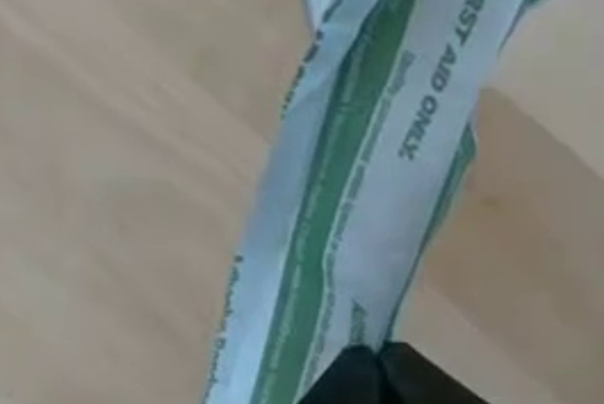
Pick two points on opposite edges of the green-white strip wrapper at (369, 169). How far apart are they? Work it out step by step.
Physical size ≈ 2.7 cm
Edge pixels: (279, 134), (449, 200)
Size in pixels = √((449 - 279)² + (200 - 134)²) = 182 px
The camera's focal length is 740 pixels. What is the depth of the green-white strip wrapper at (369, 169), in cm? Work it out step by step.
Distance from the camera = focal length × physical size / size in pixels = 740 × 2.7 / 182 = 11.0 cm
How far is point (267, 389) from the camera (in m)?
0.113
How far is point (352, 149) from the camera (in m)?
0.109
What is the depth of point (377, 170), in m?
0.108
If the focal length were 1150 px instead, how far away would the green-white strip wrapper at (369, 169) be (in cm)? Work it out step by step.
Distance from the camera = focal length × physical size / size in pixels = 1150 × 2.7 / 182 = 17.1 cm
